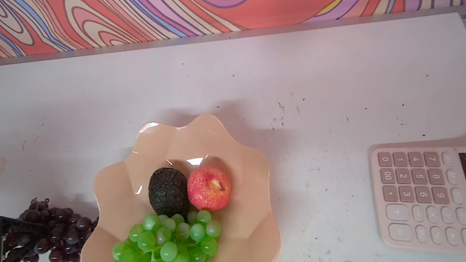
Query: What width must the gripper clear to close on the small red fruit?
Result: 5.9 centimeters
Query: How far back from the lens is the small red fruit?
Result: 32.2 centimeters
